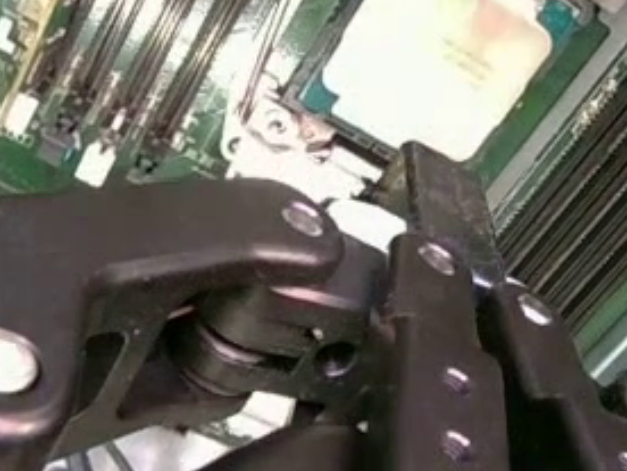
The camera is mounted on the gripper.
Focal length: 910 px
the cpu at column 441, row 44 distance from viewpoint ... 207 mm
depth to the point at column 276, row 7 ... 211 mm
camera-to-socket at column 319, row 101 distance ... 218 mm
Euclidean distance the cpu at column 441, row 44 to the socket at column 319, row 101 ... 32 mm
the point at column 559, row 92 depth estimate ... 219 mm
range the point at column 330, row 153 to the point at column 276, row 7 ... 38 mm
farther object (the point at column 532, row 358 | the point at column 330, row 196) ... The point at column 330, row 196
